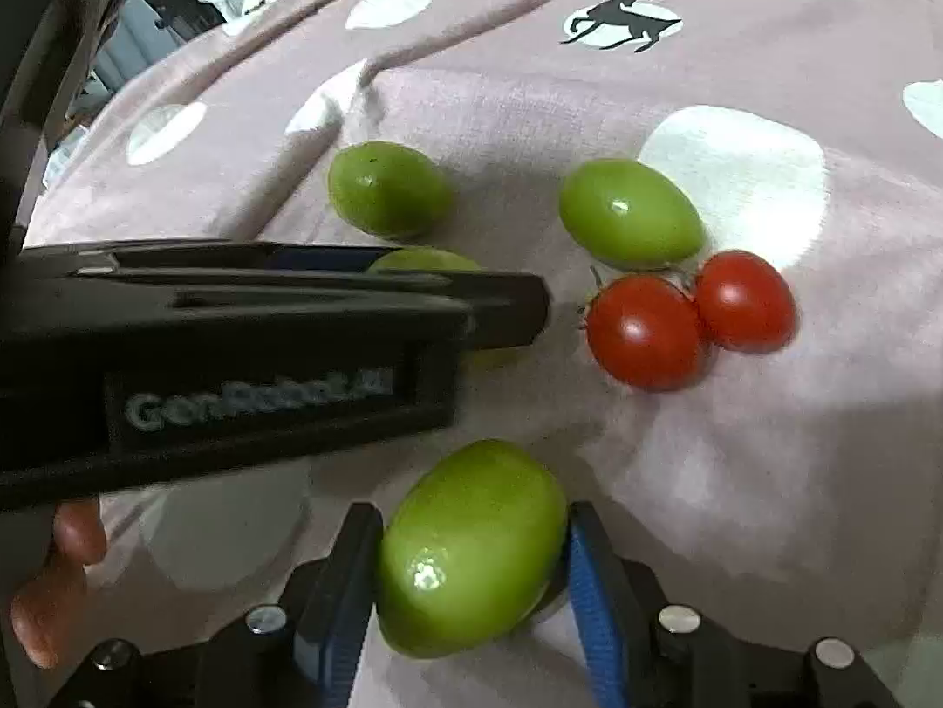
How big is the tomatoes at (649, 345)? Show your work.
True span ≈ 3.2 cm
Edge pixels: (620, 278), (669, 391)
Apparent span = √((669 - 620)² + (391 - 278)²) = 123 px
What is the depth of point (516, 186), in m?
0.189
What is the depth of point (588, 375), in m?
0.149
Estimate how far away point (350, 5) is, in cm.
35.3
